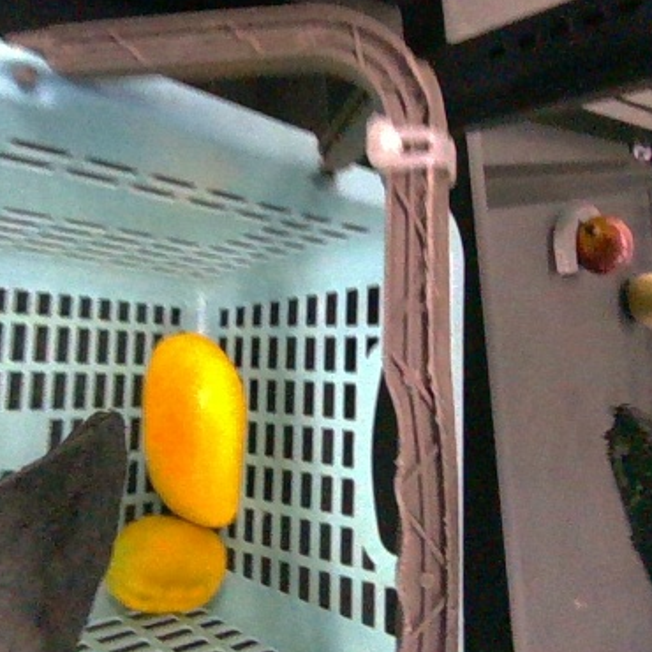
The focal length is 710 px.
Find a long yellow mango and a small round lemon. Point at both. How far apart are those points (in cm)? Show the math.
Long yellow mango: pixel (196, 429), depth ≈ 42.5 cm
Small round lemon: pixel (166, 564), depth ≈ 41.5 cm
Offset in the image plane ≈ 8.0 cm
Depth offset = 42.5 − 41.5 = 1.0 cm
Total distance = √(offset in the image plane² + depth offset²) = √(8.0² + 1.0²) = 8.1 cm
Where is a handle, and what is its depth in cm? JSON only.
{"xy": [416, 381], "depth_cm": 17.3}
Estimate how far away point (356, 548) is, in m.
0.404
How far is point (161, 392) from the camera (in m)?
0.435
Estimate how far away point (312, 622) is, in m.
0.414
